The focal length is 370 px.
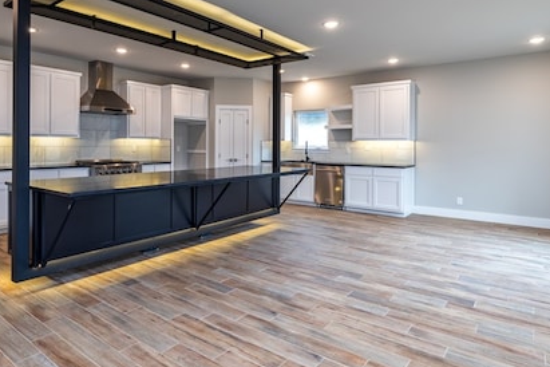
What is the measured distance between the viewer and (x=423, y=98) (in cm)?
671

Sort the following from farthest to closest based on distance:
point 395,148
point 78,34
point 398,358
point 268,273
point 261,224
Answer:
point 395,148 → point 261,224 → point 78,34 → point 268,273 → point 398,358

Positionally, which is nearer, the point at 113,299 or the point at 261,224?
the point at 113,299

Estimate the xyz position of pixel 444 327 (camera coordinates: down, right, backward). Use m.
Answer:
(0.96, 1.13, -2.77)

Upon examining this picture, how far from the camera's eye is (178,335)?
2457 mm

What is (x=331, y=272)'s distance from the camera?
12.3 ft

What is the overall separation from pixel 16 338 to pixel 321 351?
1902 millimetres

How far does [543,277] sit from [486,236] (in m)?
1.58

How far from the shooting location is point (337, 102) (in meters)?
7.60

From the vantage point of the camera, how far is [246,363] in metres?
2.21

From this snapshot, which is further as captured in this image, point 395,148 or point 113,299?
point 395,148

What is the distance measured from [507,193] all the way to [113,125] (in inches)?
259

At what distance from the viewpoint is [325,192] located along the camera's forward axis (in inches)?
284

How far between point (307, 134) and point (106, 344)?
21.2ft

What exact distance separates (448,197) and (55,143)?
655cm

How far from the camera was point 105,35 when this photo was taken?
436cm

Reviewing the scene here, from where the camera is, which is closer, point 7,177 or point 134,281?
point 134,281

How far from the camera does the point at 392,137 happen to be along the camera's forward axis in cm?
669

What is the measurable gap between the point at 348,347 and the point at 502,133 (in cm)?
515

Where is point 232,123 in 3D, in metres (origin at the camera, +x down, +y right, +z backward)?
(-1.25, -0.91, -7.54)

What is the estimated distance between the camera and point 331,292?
3.27 m

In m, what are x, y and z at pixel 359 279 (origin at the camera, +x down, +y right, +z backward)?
(0.86, 0.75, -3.60)

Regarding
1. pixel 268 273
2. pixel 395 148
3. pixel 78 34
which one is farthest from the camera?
pixel 395 148
